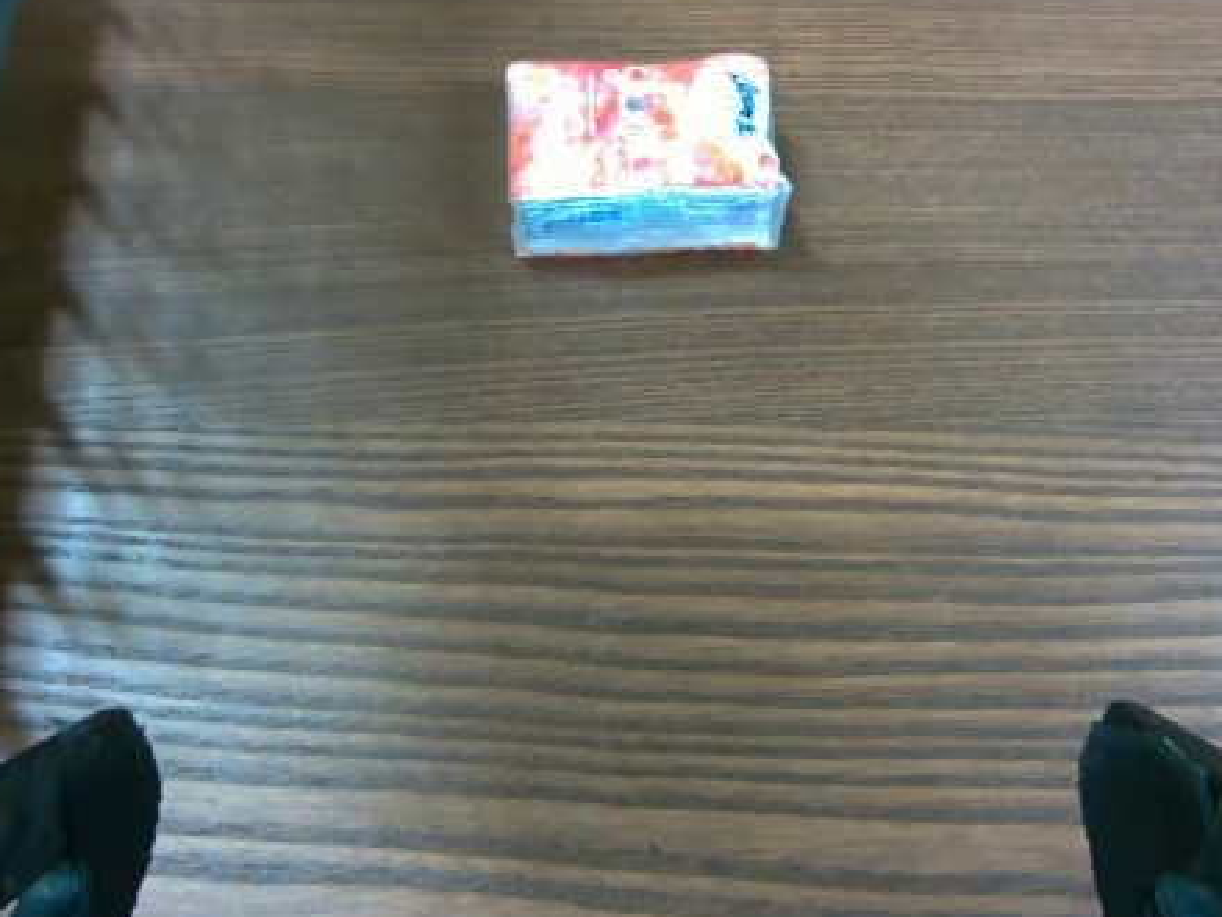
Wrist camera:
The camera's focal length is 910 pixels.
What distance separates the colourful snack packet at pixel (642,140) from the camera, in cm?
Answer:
23.8 cm
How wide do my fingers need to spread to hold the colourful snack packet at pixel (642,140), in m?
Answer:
0.049 m
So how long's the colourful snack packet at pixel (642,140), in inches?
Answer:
2.7 in
